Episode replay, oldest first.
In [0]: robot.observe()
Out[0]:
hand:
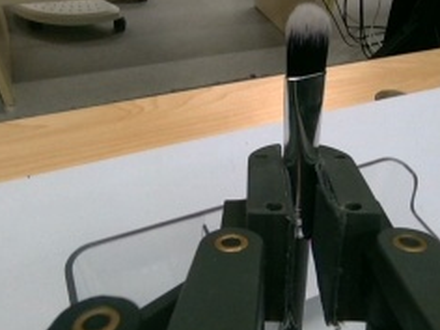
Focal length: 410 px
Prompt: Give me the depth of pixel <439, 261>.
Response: about 6.4cm

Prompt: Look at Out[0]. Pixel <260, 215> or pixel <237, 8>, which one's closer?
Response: pixel <260, 215>

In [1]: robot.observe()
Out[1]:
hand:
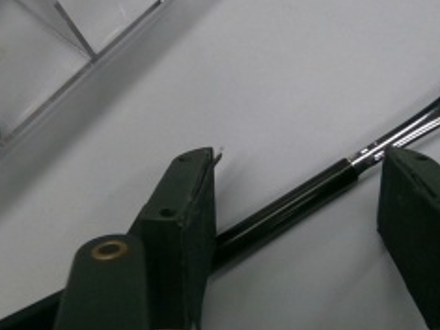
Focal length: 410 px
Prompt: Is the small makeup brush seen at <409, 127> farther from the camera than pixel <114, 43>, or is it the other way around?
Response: pixel <114, 43>

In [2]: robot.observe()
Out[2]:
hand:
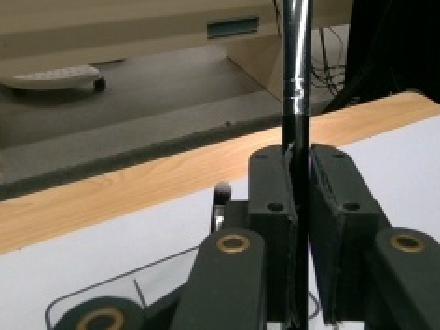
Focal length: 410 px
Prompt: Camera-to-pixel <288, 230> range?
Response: about 7.5cm

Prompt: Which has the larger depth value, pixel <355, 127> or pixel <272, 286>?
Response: pixel <355, 127>

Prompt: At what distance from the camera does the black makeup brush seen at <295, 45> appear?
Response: about 8.6cm

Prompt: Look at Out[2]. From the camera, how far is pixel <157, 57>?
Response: about 218.2cm

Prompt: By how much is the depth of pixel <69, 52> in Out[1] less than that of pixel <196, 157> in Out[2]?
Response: 36.5cm

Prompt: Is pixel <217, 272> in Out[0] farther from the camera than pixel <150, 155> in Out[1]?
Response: no

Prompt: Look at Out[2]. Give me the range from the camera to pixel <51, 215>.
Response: about 42.2cm

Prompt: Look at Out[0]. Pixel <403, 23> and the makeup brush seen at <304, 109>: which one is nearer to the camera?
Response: the makeup brush seen at <304, 109>

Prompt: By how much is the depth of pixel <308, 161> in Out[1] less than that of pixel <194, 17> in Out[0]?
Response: 178.8cm

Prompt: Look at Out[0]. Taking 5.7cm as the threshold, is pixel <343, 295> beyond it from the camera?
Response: yes

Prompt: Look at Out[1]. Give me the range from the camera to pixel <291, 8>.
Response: about 13.3cm

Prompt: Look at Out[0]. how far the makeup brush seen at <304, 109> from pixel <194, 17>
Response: about 193.9cm

